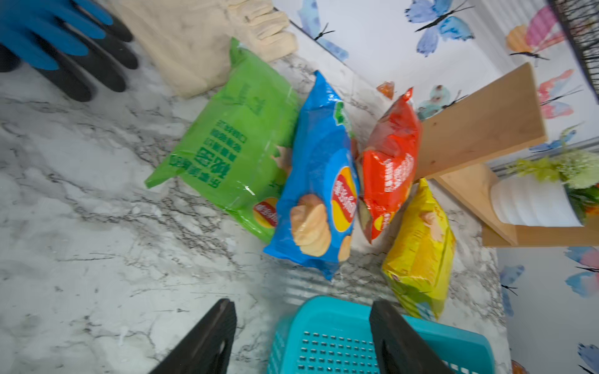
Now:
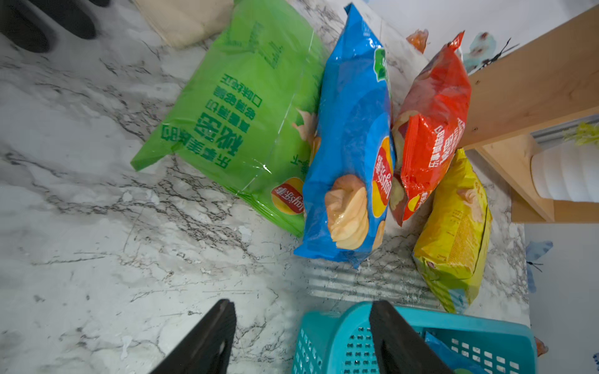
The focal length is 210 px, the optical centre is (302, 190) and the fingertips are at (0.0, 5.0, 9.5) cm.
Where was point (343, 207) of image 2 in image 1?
[304, 218]
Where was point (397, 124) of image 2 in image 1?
[358, 157]
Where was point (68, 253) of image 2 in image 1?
[85, 253]
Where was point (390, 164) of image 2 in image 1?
[352, 188]
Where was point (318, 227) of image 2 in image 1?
[284, 233]
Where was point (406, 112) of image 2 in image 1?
[367, 147]
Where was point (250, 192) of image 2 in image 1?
[235, 208]
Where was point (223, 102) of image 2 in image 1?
[217, 139]
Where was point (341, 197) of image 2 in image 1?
[303, 211]
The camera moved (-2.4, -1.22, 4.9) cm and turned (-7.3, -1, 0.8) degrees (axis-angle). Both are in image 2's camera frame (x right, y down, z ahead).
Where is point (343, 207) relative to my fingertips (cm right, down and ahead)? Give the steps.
Match in image 1: (304, 218)
Lens distortion: small
With the camera's turn undone = (304, 218) rotated by (7.3, 1, -0.8) degrees = (308, 191)
Disparity in x = 308 − 343 = -35 px
Pixels from centre = 308 − 302 = 6 px
Depth = (focal length × move right − pixels from centre × move ahead) / disparity = (210 × (-2.4) − 6 × 4.9) / (-35) = (-504 − 29.4) / (-35) = -533.4 / (-35) = 15.2 cm
Right of the camera = (x − centre x) × depth / focal length = (343 − 302) × 15.2 / 210 = 3.0 cm
Down from the camera = (y − centre y) × depth / focal length = (207 − 190) × 15.2 / 210 = 1.2 cm
Offset = (right, down, depth) − fingertips = (3.0, 1.2, 15.2) − (0.0, 5.0, 9.5) = (3.0, -3.8, 5.7) cm
Would closing now pinch that exact spot? no
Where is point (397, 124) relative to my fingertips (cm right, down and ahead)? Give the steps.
Match in image 1: (358, 157)
Lens distortion: small
With the camera's turn undone = (358, 157) rotated by (7.3, 1, -0.8) degrees = (363, 128)
Disparity in x = 363 − 397 = -34 px
Pixels from centre = 363 − 302 = 61 px
Depth = (focal length × move right − pixels from centre × move ahead) / disparity = (210 × (-2.4) − 61 × 4.9) / (-34) = (-504 − 298.9) / (-34) = -802.9 / (-34) = 23.6 cm
Right of the camera ≈ 10.7 cm
Down from the camera ≈ -6.9 cm
Offset = (right, down, depth) − fingertips = (10.7, -6.9, 23.6) − (0.0, 5.0, 9.5) = (10.7, -11.9, 14.1) cm
Would closing now pinch that exact spot? no
